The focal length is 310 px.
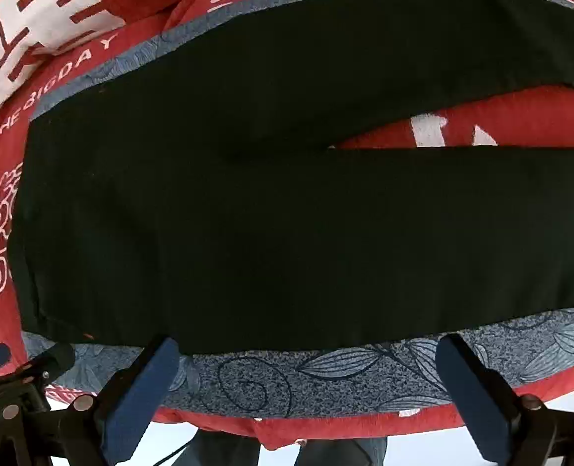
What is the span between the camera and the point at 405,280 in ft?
0.529

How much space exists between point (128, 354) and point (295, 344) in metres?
0.143

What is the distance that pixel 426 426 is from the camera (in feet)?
0.610

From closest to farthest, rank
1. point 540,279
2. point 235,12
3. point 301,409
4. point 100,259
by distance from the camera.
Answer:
1. point 540,279
2. point 301,409
3. point 100,259
4. point 235,12

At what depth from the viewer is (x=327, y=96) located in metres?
0.194

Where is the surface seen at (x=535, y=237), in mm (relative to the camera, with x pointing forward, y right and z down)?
(143, 152, 0)

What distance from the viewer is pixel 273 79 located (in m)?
0.208

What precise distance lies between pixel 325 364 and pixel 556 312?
162mm

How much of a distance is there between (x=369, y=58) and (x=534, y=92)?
135 millimetres

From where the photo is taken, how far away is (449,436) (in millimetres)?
626

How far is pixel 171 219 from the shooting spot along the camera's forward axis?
0.193 metres

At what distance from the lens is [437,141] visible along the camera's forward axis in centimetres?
17.7

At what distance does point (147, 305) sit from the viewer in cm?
19.9

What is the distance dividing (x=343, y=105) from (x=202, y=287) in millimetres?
150

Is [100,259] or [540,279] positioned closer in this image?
[540,279]

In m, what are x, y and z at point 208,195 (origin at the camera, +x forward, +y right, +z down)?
(0.187, -0.049, -0.024)

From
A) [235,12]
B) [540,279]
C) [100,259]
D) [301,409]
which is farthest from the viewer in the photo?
[235,12]

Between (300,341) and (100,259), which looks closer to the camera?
(300,341)

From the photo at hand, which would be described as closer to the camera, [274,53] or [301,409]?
[301,409]

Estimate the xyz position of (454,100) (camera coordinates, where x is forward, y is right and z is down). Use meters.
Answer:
(0.170, 0.111, -0.092)

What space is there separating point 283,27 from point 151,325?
25.8 centimetres

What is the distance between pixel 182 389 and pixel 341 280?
14.9 centimetres

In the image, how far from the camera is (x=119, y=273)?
0.673 ft
